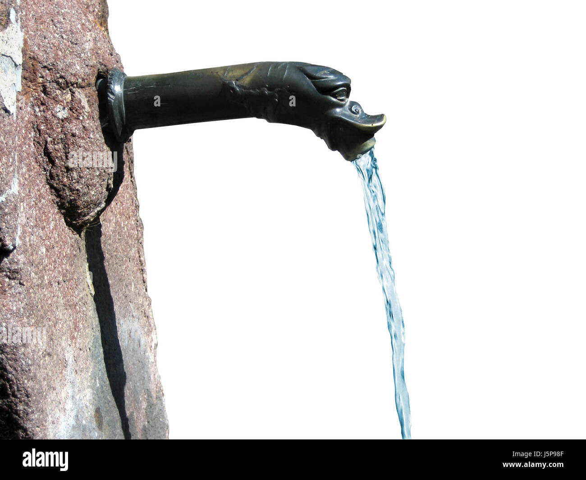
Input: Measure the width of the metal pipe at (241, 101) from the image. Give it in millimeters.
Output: 55
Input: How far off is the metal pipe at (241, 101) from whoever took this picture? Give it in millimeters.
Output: 1147
